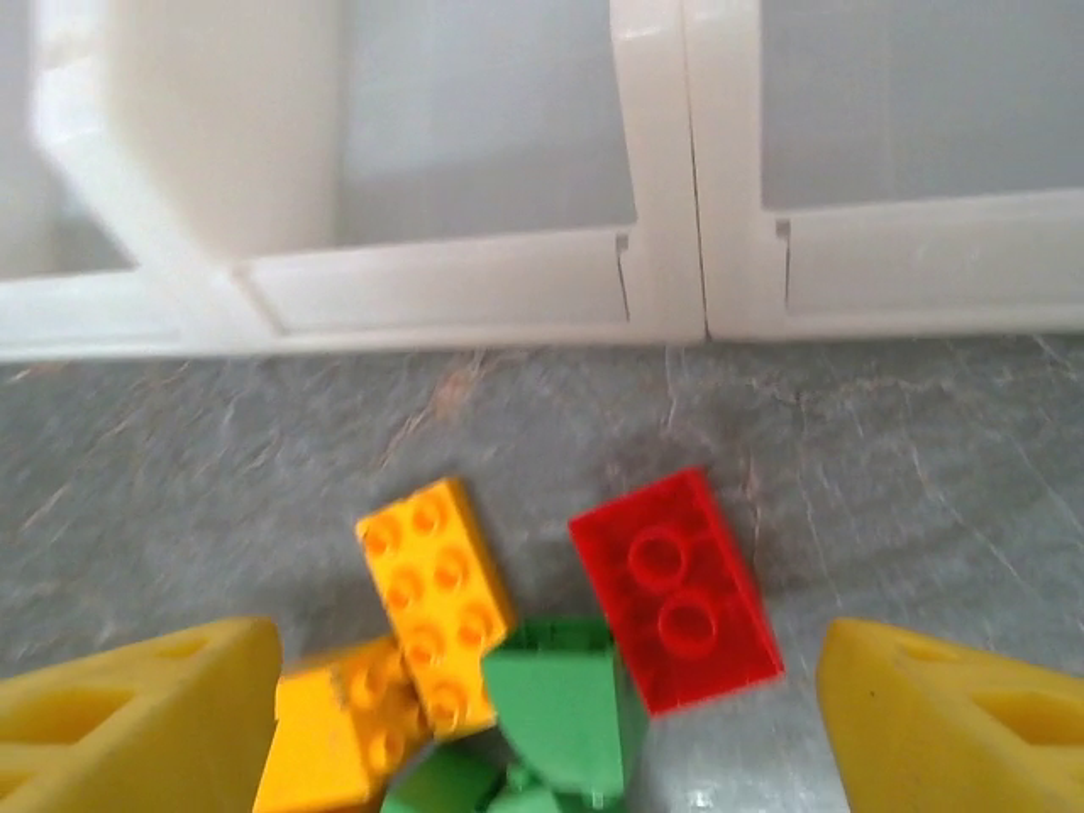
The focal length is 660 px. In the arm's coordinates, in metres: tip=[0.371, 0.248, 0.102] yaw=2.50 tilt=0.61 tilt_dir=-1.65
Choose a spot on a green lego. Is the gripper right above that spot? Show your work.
Green lego: pixel (566, 698)
Going straight down, the gripper lands at: (644, 568)
Offset right in the image: about -0.015 m
Offset up in the image: about -0.027 m
Image right, in the arm's axes = (cos(yaw), sin(yaw)) = (cos(2.50), sin(2.50)) = (-0.801, 0.598)
Image up, in the arm's axes = (-sin(yaw), cos(yaw)) = (-0.598, -0.801)
Move = offset right * image right + offset up * image up = -0.015 * (-0.801, 0.598) + (-0.027) * (-0.598, -0.801) = (0.028, 0.013) m
New position = tip + move = (0.371, 0.248) + (0.028, 0.013) = (0.399, 0.261) m
Distance to move = sqrt(0.028^2 + 0.013^2) = 0.031 m
Lined up (within 0.02 m)? 0.031 >= 0.02, so no
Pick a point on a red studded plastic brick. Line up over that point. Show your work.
Red studded plastic brick: pixel (680, 597)
Going straight down, the gripper lands at: (644, 568)
Offset right in the image: about 0.008 m
Offset up in the image: about -0.005 m
Image right, in the arm's axes = (cos(yaw), sin(yaw)) = (cos(2.50), sin(2.50)) = (-0.801, 0.598)
Image up, in the arm's axes = (-sin(yaw), cos(yaw)) = (-0.598, -0.801)
Move = offset right * image right + offset up * image up = 0.008 * (-0.801, 0.598) + (-0.005) * (-0.598, -0.801) = (-0.003, 0.009) m
New position = tip + move = (0.371, 0.248) + (-0.003, 0.009) = (0.368, 0.257) m
Distance to move = sqrt((-0.003)^2 + 0.009^2) = 0.009 m
Already lined up (within 0.02 m)? 0.009 < 0.02, so yes
